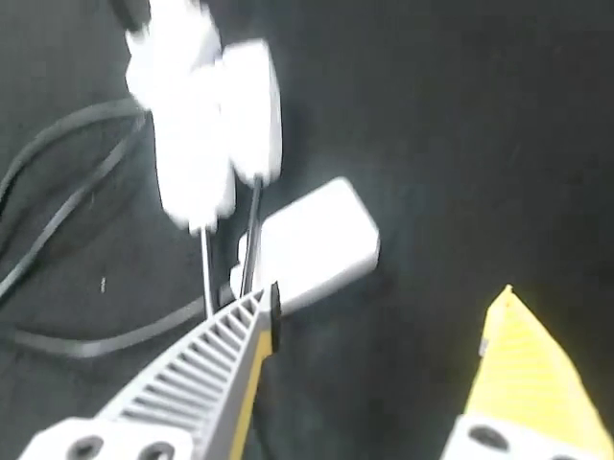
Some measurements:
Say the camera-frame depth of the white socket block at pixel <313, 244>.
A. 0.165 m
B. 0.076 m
A

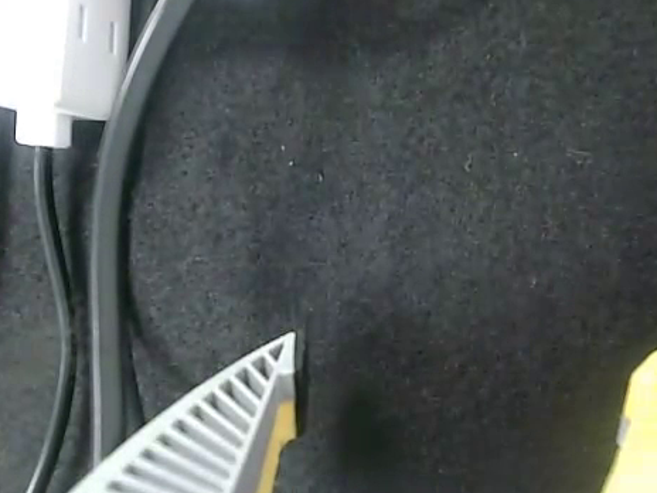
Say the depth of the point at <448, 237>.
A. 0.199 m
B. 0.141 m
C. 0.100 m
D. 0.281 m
B

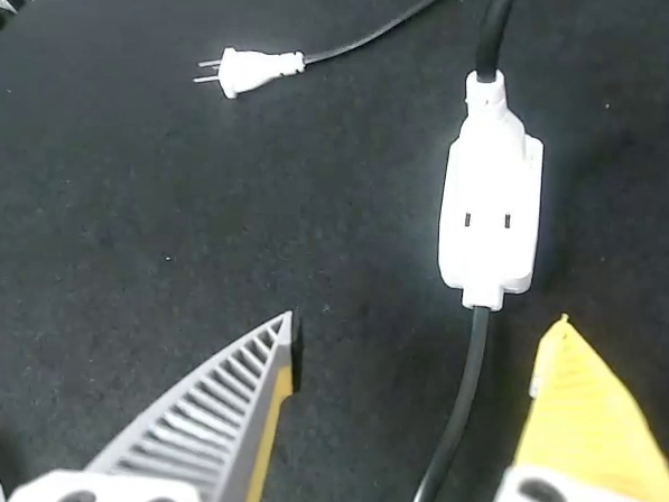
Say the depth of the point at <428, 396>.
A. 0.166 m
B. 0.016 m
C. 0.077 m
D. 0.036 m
A

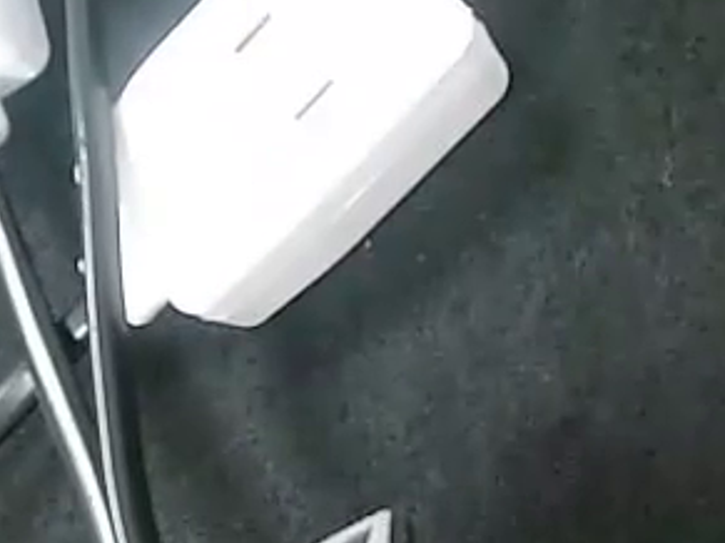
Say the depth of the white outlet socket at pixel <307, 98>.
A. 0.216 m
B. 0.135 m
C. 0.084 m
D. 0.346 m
B

